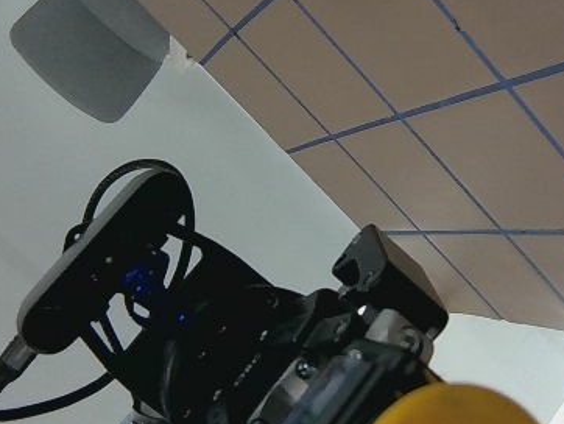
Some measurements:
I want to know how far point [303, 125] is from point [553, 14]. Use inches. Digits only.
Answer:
26.9
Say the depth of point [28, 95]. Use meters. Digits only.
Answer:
2.350
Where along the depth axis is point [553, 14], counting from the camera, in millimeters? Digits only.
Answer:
642
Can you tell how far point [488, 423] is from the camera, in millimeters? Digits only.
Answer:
130
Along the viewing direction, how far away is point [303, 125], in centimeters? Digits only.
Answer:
128.9
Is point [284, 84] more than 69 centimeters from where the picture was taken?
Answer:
Yes
